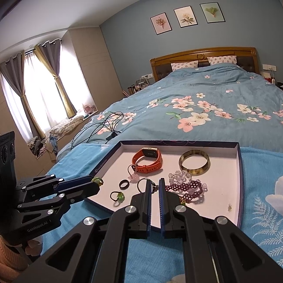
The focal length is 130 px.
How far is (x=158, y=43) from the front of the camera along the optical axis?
1889 millimetres

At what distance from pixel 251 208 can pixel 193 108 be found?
0.56 meters

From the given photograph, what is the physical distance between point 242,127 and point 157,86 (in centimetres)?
130.5

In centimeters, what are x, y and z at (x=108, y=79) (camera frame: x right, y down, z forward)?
(-72.2, -134.1, 260.0)

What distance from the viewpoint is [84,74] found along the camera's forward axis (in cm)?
212.8

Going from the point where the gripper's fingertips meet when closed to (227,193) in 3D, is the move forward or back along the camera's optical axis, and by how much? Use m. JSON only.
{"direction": "forward", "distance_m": 0.041}

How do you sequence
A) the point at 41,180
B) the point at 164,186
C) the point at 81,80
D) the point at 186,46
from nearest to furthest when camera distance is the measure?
the point at 164,186
the point at 41,180
the point at 186,46
the point at 81,80

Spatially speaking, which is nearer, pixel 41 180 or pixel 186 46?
pixel 41 180

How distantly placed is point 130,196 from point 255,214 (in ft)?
0.71

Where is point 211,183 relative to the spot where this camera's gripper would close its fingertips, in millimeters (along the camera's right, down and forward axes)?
(104, 24, 70)

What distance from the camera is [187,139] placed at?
1.454 feet

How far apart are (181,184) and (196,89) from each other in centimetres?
90.5

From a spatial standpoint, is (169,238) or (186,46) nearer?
(169,238)

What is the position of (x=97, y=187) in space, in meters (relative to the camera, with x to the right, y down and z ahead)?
(-0.055, 0.057, 0.153)

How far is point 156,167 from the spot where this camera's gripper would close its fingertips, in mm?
139

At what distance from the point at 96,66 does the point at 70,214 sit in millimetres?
2783

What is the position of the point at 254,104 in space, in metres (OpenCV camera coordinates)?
(0.652, -0.234, 0.554)

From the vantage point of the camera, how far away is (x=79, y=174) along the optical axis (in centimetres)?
34.5

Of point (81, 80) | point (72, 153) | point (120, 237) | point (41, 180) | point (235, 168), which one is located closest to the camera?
point (120, 237)

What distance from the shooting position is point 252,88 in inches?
29.03

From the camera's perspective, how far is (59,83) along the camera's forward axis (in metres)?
2.02

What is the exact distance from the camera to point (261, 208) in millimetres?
116

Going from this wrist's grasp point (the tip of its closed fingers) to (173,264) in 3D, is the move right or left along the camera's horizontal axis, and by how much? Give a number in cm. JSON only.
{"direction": "right", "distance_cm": 2.3}

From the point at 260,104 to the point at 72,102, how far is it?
9.013 feet

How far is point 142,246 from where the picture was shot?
0.480ft

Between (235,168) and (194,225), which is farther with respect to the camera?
(235,168)

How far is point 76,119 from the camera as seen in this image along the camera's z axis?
7.122 feet
